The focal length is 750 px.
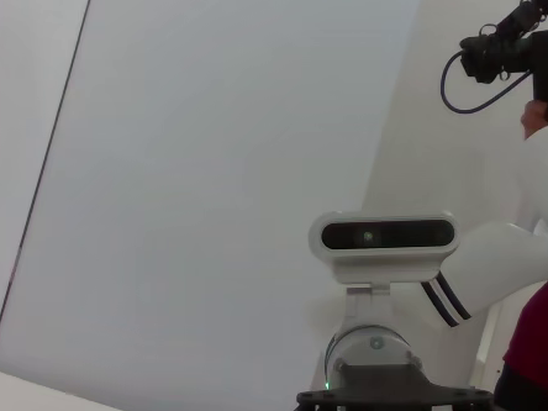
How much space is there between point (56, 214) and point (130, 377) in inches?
8.58

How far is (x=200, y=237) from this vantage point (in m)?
0.92

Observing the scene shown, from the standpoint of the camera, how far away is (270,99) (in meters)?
0.93

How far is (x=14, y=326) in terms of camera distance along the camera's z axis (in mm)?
923

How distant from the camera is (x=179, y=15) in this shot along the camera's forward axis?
3.061 feet

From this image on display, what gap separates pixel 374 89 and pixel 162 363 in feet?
1.41

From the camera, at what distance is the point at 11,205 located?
2.925ft

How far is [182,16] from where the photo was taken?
0.93 meters

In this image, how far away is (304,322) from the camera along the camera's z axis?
92.5 cm

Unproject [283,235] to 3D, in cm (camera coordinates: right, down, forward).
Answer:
(1.1, 3.7, 92.6)

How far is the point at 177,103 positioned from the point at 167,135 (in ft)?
0.14

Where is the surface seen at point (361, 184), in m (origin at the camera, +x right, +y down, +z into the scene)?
(0.108, -0.026, 0.932)

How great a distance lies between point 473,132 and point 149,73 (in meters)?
1.07

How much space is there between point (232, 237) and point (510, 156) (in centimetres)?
108.3

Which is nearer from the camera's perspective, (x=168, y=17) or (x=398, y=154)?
(x=168, y=17)

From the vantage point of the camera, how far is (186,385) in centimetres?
92.0

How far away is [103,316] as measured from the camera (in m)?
0.92

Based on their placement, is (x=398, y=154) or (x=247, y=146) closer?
(x=247, y=146)

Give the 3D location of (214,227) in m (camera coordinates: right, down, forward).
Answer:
(-0.074, 0.027, 0.925)

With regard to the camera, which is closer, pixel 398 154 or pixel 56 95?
pixel 56 95

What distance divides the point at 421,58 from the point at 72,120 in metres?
1.09
